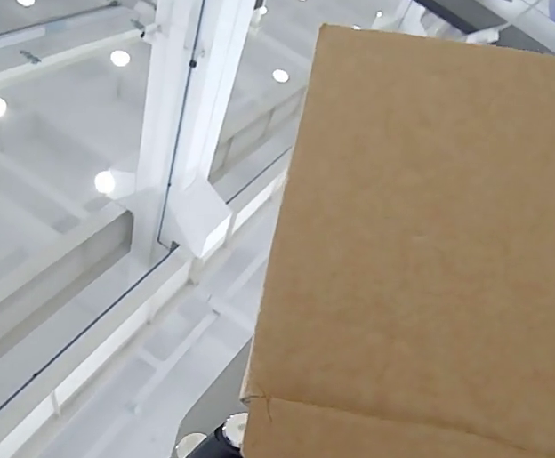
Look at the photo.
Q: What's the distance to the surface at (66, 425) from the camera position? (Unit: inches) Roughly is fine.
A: Approximately 127 inches.
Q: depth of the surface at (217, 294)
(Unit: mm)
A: Somewhere near 4206 millimeters.
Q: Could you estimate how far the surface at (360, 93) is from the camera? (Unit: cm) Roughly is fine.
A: The surface at (360, 93) sits about 8 centimeters away.
